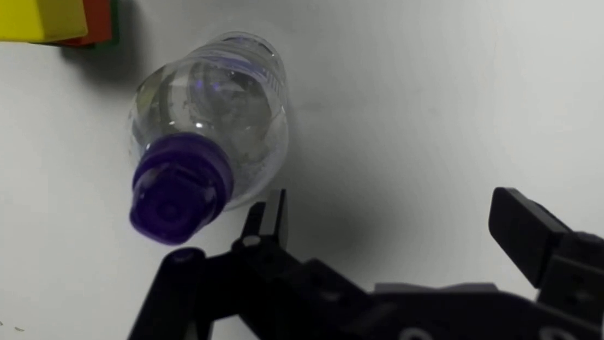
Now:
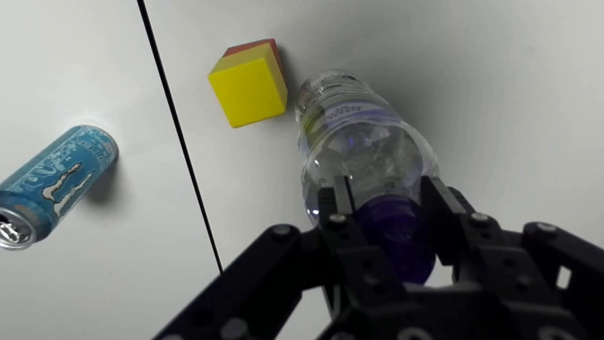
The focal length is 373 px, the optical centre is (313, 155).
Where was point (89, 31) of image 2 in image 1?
out of view
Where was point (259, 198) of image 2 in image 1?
[51, 208]
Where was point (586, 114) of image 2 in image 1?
[474, 206]
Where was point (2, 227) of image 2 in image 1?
out of view
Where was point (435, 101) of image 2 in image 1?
[317, 139]
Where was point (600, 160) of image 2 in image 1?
[479, 263]
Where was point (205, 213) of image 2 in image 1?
out of view
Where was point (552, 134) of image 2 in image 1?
[437, 219]
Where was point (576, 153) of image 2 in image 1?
[457, 248]
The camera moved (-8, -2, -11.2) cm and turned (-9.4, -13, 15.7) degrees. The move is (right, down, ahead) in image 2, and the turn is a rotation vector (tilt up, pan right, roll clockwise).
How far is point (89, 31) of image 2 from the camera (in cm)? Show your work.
Match in image 1: out of view, so can't triangulate
Estimated depth ≈ 42.3 cm
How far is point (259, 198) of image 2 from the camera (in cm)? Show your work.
Match in image 1: (51, 208)
Lens distortion: small
Corrected for the turn = (51, 208) rotated by (9.4, 13, -15.7) degrees = (177, 194)
Shift in x = 177 - 259 = -82 px
Pixels from centre = 177 - 313 = -136 px
Depth = (focal length * move right - pixels from centre * move ahead) / shift = (373 * (-8) - (-136) * (-11.2)) / (-82) = (-2984 - 1523.2) / (-82) = -4507.2 / (-82) = 55.0 cm
